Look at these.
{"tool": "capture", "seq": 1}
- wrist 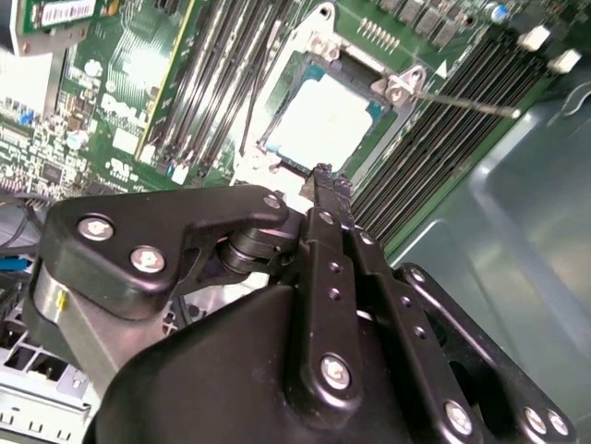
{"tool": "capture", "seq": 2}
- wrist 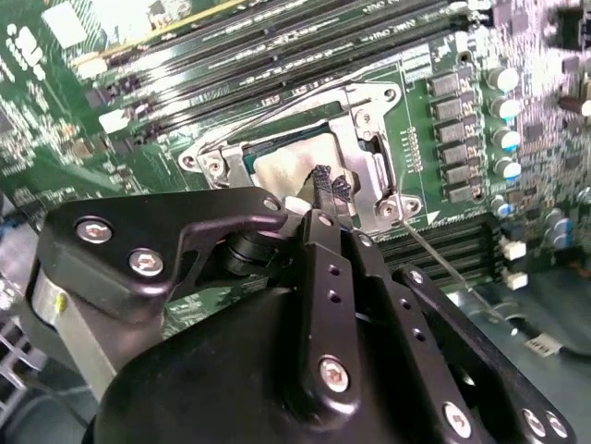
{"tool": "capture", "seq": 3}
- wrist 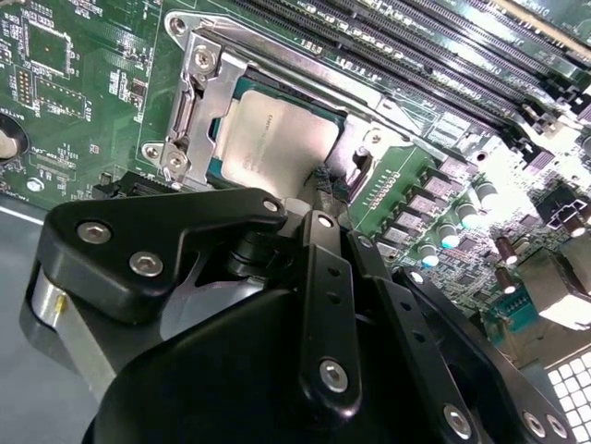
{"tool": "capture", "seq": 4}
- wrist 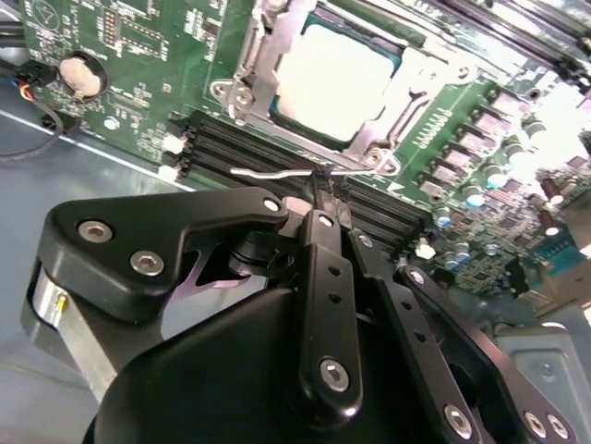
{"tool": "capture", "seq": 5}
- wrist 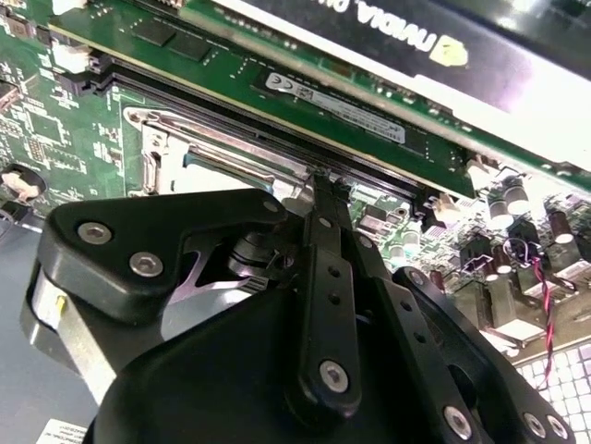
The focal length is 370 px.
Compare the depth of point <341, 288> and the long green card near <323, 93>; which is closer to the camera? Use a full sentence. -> Between point <341, 288> and the long green card near <323, 93>, the one closer to the camera is point <341, 288>.
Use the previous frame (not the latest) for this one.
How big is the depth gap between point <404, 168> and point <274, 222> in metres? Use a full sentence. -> Behind point <274, 222>, at a greater camera distance, sits point <404, 168>, by 0.080 m.
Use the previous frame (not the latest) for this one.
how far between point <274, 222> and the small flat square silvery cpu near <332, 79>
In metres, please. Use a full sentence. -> The distance separating point <274, 222> and the small flat square silvery cpu near <332, 79> is roughly 0.080 m.
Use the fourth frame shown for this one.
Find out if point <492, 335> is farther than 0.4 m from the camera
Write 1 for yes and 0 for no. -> 0
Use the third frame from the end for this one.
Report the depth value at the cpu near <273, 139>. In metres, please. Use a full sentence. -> The estimated depth of the cpu near <273, 139> from the camera is 0.142 m.
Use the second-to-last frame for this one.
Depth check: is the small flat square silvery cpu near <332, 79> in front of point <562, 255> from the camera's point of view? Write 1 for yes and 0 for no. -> 1
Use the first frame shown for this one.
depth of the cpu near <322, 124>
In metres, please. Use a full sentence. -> The cpu near <322, 124> lies at roughly 0.197 m from the camera.
